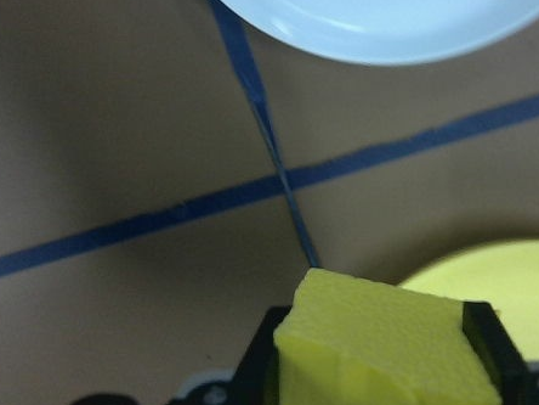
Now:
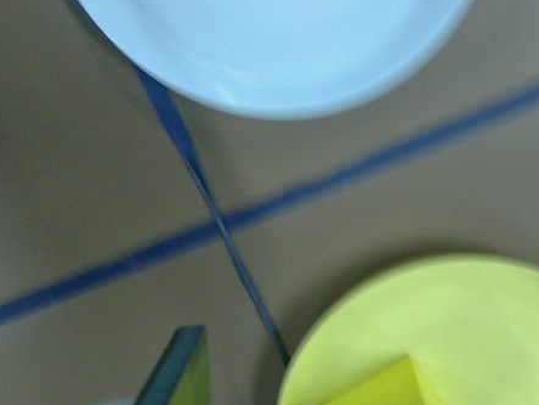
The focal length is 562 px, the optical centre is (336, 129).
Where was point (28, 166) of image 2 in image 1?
[83, 95]
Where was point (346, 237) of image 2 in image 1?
[422, 208]
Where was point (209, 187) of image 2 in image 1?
[276, 137]
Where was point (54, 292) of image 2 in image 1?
[99, 235]
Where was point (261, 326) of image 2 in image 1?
hidden
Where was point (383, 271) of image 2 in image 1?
[458, 250]
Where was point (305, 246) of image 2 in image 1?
[375, 213]
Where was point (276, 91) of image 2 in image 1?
[363, 34]
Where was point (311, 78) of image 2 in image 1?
[404, 22]
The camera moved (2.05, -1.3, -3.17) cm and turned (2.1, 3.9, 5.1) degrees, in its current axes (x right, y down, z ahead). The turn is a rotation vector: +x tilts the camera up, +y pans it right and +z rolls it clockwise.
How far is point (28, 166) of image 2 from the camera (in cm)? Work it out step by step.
Match in image 1: (83, 95)
Lens distortion: small
With the camera's turn undone = (83, 95) rotated by (-2.1, -3.9, -5.1) degrees = (35, 140)
Shift in y = 140 - 166 = -26 px
Pixels from centre = 140 - 129 = 11 px
Depth = (focal length · move down - pixels from centre · move ahead) / shift = (562 · (-1.3) - 11 · (-3.17)) / (-26) = (-730.6 - (-34.87)) / (-26) = -695.73 / (-26) = 26.8 cm
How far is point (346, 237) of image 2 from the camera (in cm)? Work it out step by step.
Match in image 1: (422, 208)
Lens distortion: small
With the camera's turn undone = (422, 208) rotated by (-2.1, -3.9, -5.1) degrees = (391, 222)
Shift in x = 391 - 346 = 45 px
Pixels from centre = 391 - 336 = 55 px
Depth = (focal length · move right - pixels from centre · move ahead) / shift = (562 · 2.05 - 55 · (-3.17)) / 45 = (1152.1 - (-174.35)) / 45 = 1326.45 / 45 = 29.5 cm
